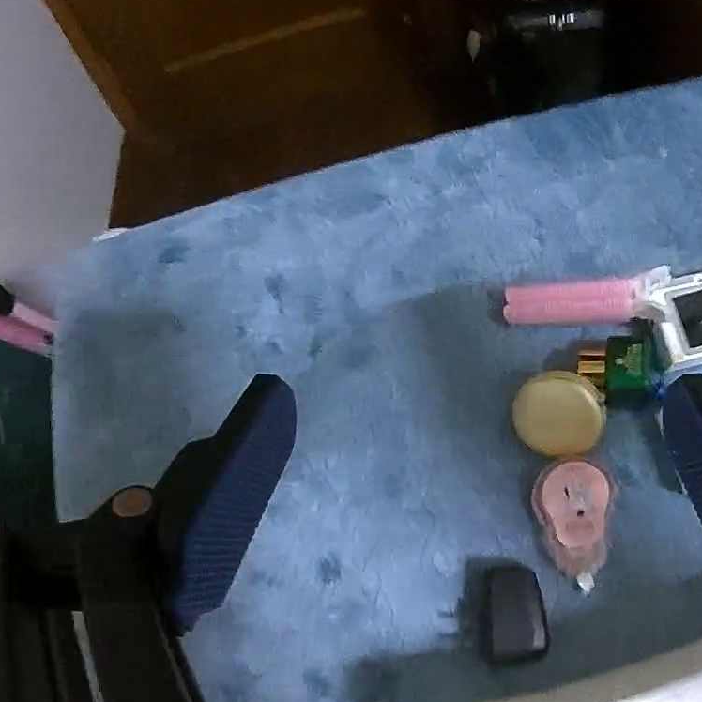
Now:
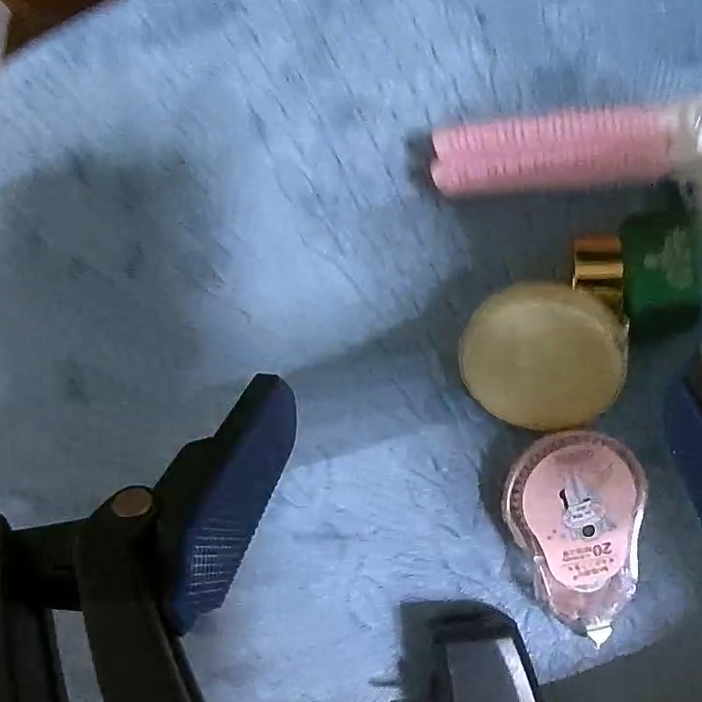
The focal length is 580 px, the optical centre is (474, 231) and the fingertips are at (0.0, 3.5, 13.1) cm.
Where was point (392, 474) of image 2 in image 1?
[468, 478]
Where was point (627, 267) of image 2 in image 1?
[607, 365]
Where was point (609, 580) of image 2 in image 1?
[592, 547]
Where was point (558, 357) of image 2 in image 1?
[568, 413]
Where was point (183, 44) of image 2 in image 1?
[347, 219]
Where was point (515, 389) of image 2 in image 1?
[542, 431]
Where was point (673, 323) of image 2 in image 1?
[633, 399]
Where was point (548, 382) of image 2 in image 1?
[561, 428]
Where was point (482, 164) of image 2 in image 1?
[531, 307]
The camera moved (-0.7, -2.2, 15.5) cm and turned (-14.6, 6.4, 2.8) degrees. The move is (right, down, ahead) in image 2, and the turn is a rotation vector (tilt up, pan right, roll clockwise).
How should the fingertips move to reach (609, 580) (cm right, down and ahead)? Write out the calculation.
Match in image 1: (592, 547)
Lens distortion: large, but it has little effect on this depth
Corrected for the turn = (592, 547) rotated by (14.6, -6.4, -2.8) degrees = (528, 368)
Parallax in y = 368 - 580 = -212 px
Pixels from centre = 368 - 231 = 137 px
Depth = (focal length * move down - pixels from centre * move ahead) / parallax = (580 * (-2.2) - 137 * 15.5) / (-212) = (-1276 - 2123.5) / (-212) = -3399.5 / (-212) = 16.0 cm
Right of the camera: about 4.4 cm
Down from the camera: about 11.4 cm
Offset = (right, down, depth) - fingertips = (4.4, 11.4, 16.0) - (0.0, 3.5, 13.1) = (4.4, 7.9, 2.9) cm
Would the fingertips close on that exact spot? no
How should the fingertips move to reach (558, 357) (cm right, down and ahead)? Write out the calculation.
Match in image 1: (568, 413)
Lens distortion: too large to triangulate
Depth: about 16.8 cm
Right of the camera = (x - centre x) * depth / focal length = (558 - 474) * 16.8 / 580 = 2.4 cm
Down from the camera = (y - centre y) * depth / focal length = (357 - 231) * 16.8 / 580 = 3.6 cm
Offset = (right, down, depth) - fingertips = (2.4, 3.6, 16.8) - (0.0, 3.5, 13.1) = (2.4, 0.1, 3.7) cm
Would the fingertips close on that exact spot? no
